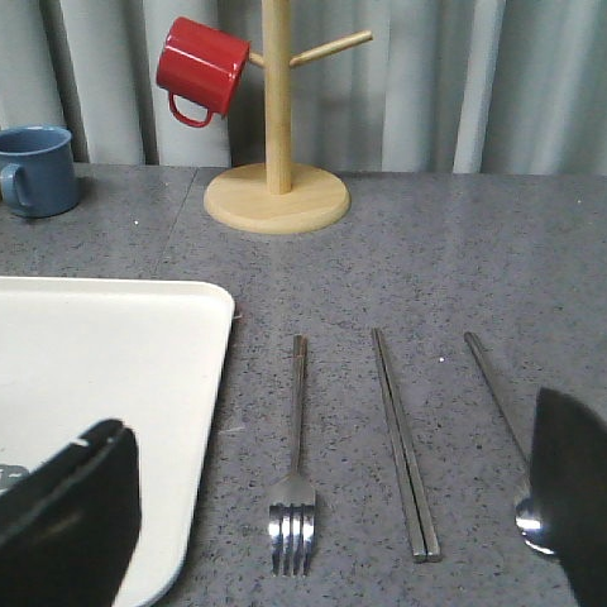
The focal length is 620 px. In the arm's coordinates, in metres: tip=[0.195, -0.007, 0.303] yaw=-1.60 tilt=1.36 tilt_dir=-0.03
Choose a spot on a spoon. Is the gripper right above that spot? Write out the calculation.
Spoon: pixel (496, 398)
Going straight down, the gripper lands: below the picture
Offset right in the picture ≈ 0.103 m
Offset up in the picture ≈ 0.226 m
Picture right, in the arm's axes = (cos(yaw), sin(yaw)) = (cos(-1.60), sin(-1.60)) = (-0.029, -1.000)
Picture up, in the arm's axes = (-sin(yaw), cos(yaw)) = (1.000, -0.029)
Move = offset right * picture right + offset up * picture up = 0.103 * (-0.029, -1.000) + 0.226 * (1.000, -0.029) = (0.223, -0.110) m
Target = tip + move = (0.195, -0.007) + (0.223, -0.110) = (0.418, -0.117) m
Distance to move = sqrt(0.223^2 + (-0.110)^2) = 0.249 m
Lined up (within 0.02 m)? 0.249 >= 0.02, so no
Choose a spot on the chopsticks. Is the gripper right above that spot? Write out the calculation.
Chopsticks: pixel (401, 443)
Going straight down, the gripper lands: below the picture
Offset right in the picture ≈ 0.037 m
Offset up in the picture ≈ 0.184 m
Picture right, in the arm's axes = (cos(yaw), sin(yaw)) = (cos(-1.60), sin(-1.60)) = (-0.029, -1.000)
Picture up, in the arm's axes = (-sin(yaw), cos(yaw)) = (1.000, -0.029)
Move = offset right * picture right + offset up * picture up = 0.037 * (-0.029, -1.000) + 0.184 * (1.000, -0.029) = (0.183, -0.042) m
Target = tip + move = (0.195, -0.007) + (0.183, -0.042) = (0.378, -0.049) m
Distance to move = sqrt(0.183^2 + (-0.042)^2) = 0.188 m
Lined up (within 0.02 m)? 0.188 >= 0.02, so no
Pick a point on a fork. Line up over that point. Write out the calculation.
Fork: pixel (296, 419)
Going straight down, the gripper lands: below the picture
Offset right in the picture ≈ -0.027 m
Offset up in the picture ≈ 0.201 m
Picture right, in the arm's axes = (cos(yaw), sin(yaw)) = (cos(-1.60), sin(-1.60)) = (-0.029, -1.000)
Picture up, in the arm's axes = (-sin(yaw), cos(yaw)) = (1.000, -0.029)
Move = offset right * picture right + offset up * picture up = -0.027 * (-0.029, -1.000) + 0.201 * (1.000, -0.029) = (0.202, 0.021) m
Target = tip + move = (0.195, -0.007) + (0.202, 0.021) = (0.397, 0.014) m
Distance to move = sqrt(0.202^2 + 0.021^2) = 0.203 m
Lined up already (within 0.02 m)? 0.203 >= 0.02, so no
